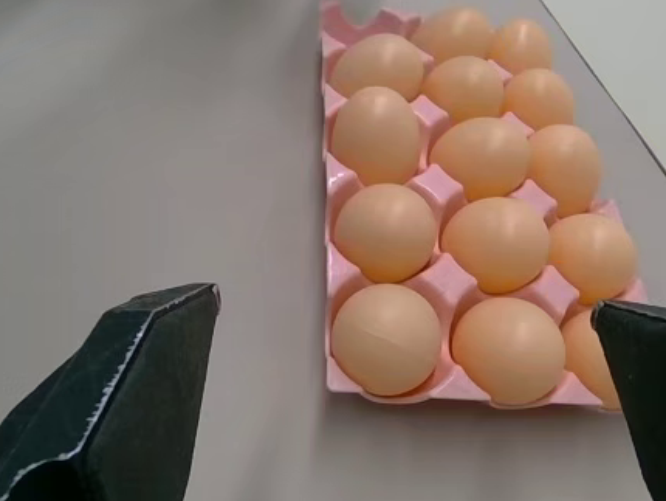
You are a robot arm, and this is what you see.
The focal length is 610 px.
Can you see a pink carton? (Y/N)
Y

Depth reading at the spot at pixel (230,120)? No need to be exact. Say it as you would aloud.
three hundred eleven millimetres

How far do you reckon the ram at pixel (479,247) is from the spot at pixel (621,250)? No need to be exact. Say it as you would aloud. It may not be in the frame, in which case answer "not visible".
not visible

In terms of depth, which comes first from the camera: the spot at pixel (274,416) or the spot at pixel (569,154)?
the spot at pixel (274,416)

